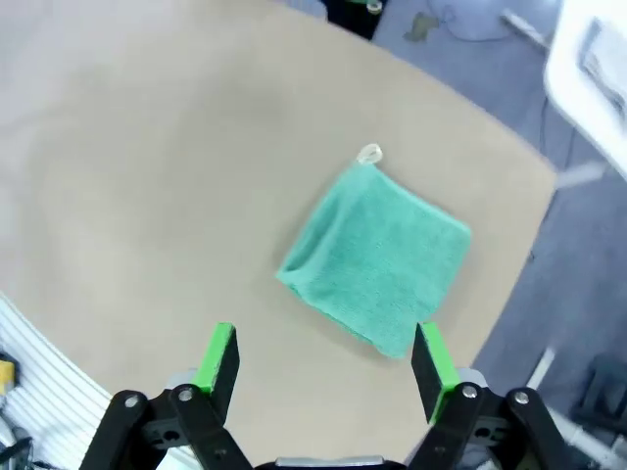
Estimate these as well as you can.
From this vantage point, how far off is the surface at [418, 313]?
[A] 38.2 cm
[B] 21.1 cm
A
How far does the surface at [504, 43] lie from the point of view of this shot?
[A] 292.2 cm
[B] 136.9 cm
B
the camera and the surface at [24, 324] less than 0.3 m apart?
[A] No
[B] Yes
A
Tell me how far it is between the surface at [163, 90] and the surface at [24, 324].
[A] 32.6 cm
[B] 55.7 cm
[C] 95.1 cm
B
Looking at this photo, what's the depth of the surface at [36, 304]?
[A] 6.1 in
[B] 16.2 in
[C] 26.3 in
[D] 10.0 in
B
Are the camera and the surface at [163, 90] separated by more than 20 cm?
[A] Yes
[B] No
A
